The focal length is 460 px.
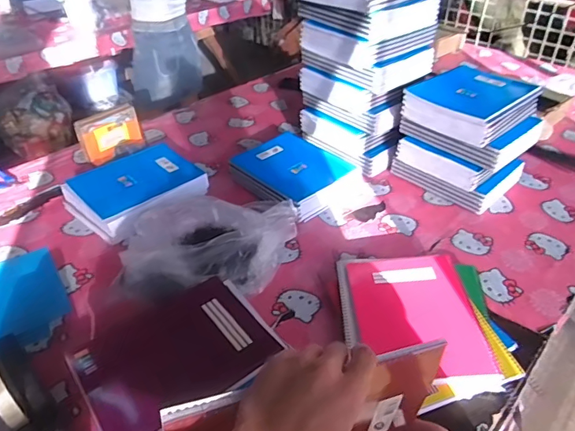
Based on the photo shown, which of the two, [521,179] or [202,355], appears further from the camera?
[521,179]

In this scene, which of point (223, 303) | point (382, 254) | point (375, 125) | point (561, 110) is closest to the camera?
point (223, 303)

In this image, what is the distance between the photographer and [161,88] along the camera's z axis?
233.1cm

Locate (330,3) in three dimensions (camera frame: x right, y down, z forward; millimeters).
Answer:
(97, -468, 996)

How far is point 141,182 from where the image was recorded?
3.515 feet

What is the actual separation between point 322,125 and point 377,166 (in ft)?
0.618

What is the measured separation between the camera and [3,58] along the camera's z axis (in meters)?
2.075

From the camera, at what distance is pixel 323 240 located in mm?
966

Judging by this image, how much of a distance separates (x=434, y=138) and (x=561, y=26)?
138.9cm

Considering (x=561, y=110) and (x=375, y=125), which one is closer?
(x=375, y=125)

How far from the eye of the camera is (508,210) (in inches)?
42.46

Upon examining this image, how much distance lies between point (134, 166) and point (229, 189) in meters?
0.238

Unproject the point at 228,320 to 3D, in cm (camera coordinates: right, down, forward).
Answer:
(-9.2, 16.7, 73.0)

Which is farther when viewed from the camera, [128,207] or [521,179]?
[521,179]

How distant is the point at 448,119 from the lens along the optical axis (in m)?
0.975

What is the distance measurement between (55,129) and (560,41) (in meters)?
2.399

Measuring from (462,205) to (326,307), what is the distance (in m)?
0.473

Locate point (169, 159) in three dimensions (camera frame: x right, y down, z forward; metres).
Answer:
(-0.291, -0.139, 1.155)

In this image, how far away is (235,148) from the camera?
1342mm

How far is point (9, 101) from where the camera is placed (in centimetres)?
226.8

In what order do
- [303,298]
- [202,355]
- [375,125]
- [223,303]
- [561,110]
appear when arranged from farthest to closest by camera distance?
[561,110]
[375,125]
[303,298]
[223,303]
[202,355]

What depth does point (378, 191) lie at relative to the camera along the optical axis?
3.740 feet

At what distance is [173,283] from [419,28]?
0.753 meters
